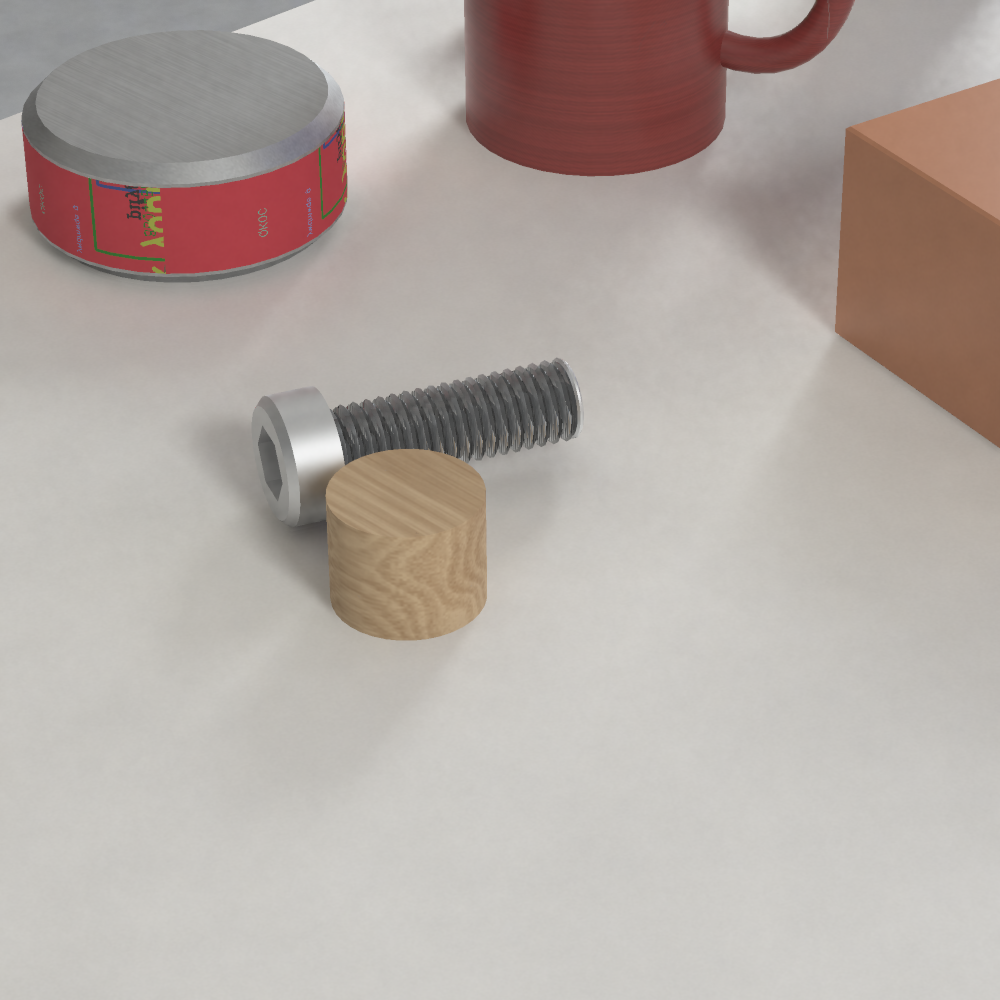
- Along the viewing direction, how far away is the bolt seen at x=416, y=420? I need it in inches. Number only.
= 30.5
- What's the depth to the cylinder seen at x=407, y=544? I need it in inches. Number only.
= 28.6
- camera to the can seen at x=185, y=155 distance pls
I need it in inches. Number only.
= 33.7
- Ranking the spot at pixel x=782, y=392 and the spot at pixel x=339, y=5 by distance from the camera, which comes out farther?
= spot at pixel x=339, y=5
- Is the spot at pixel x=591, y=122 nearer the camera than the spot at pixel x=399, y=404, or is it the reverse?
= spot at pixel x=399, y=404
